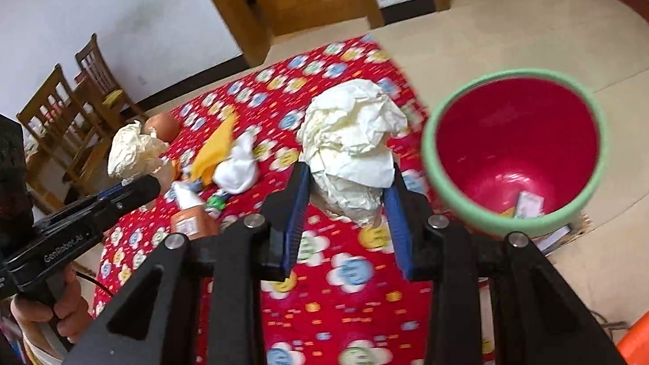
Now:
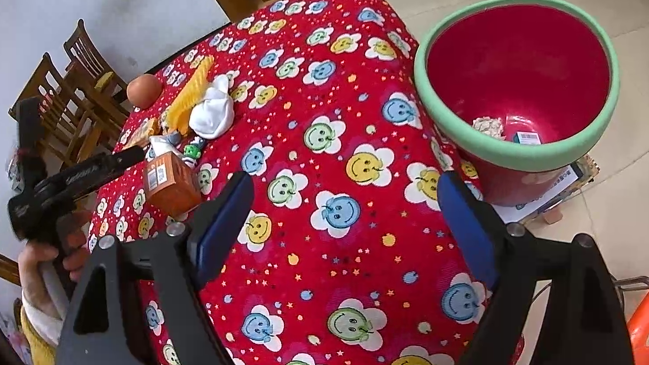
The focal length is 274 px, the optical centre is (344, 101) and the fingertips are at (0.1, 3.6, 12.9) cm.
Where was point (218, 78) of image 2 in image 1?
[242, 137]
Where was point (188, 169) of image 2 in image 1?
[213, 220]
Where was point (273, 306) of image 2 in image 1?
[293, 344]
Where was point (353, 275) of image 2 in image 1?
[363, 322]
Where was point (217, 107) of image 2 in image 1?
[243, 167]
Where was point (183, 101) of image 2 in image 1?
[210, 157]
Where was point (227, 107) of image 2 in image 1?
[252, 168]
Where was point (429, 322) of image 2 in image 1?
[423, 359]
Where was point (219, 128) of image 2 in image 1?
[244, 186]
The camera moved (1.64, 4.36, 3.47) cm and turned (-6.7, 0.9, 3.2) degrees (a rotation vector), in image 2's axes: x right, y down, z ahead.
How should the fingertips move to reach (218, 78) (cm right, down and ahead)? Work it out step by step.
Same point in image 1: (242, 137)
Lens distortion: too large to triangulate
Depth by eye ≈ 32.0 cm
Right of the camera ≈ -15.9 cm
Down from the camera ≈ -2.8 cm
From the fingertips = (right, down, depth) - fingertips = (-15.9, -2.8, 32.0) - (0.1, 3.6, 12.9) = (-16.0, -6.4, 19.1) cm
Between the fingers? no
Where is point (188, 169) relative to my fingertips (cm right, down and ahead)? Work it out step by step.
Same point in image 1: (213, 220)
Lens distortion: too large to triangulate
Depth by eye ≈ 24.9 cm
Right of the camera ≈ -16.4 cm
Down from the camera ≈ 7.2 cm
From the fingertips = (right, down, depth) - fingertips = (-16.4, 7.2, 24.9) - (0.1, 3.6, 12.9) = (-16.5, 3.6, 12.0) cm
Between the fingers? no
